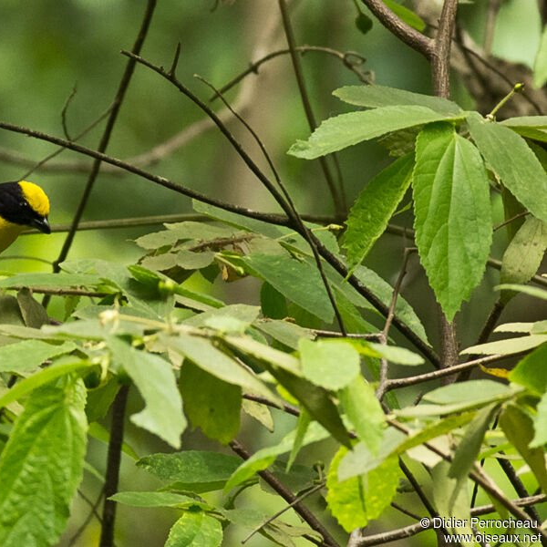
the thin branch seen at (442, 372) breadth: 5mm
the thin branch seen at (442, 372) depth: 816mm
